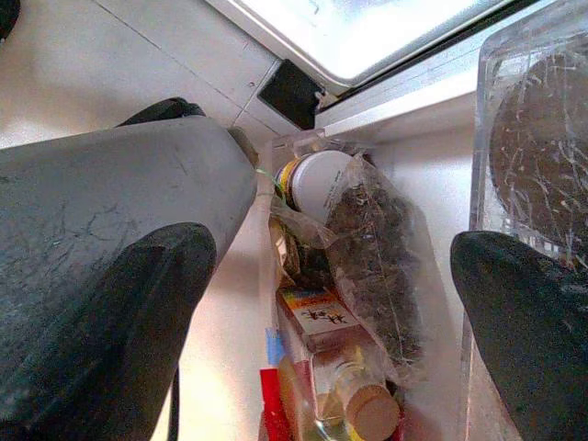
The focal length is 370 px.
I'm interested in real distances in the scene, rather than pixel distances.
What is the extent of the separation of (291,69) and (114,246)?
1.504ft

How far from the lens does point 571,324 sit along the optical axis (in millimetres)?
60

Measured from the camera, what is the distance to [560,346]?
0.062 meters

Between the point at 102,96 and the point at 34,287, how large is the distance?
0.507m

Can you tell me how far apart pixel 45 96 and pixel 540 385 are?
0.596 meters

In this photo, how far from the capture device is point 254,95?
505mm

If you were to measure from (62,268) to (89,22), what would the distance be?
528 mm

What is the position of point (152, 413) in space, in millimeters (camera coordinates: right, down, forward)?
(-27, 38, 70)

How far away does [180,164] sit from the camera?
155 mm

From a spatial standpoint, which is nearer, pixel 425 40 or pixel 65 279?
pixel 65 279

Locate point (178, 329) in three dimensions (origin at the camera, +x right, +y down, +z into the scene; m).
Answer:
(-0.025, 0.024, 0.080)

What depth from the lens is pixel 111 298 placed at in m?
0.064

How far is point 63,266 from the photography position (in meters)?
0.081

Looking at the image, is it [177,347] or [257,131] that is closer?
[177,347]

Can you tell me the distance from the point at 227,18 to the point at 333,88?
16.5cm

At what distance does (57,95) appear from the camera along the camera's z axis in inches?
19.40

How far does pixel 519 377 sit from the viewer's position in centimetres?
7.4

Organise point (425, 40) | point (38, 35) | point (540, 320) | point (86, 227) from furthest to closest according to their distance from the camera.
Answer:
point (38, 35), point (425, 40), point (86, 227), point (540, 320)

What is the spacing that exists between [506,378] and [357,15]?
453mm

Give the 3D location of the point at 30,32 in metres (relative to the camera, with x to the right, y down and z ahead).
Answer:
(-0.338, -0.236, 0.478)

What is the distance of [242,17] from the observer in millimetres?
474

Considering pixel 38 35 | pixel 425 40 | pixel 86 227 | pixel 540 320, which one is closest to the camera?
pixel 540 320

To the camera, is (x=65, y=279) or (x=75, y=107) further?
(x=75, y=107)
